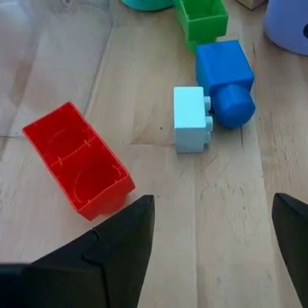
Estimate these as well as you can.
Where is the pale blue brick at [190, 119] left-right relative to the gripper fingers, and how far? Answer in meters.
left 0.011 m
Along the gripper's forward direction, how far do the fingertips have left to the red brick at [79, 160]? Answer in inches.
around 1.8 in
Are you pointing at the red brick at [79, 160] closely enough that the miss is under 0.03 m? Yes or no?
no
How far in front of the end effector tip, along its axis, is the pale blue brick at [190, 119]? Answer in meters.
around 0.068 m
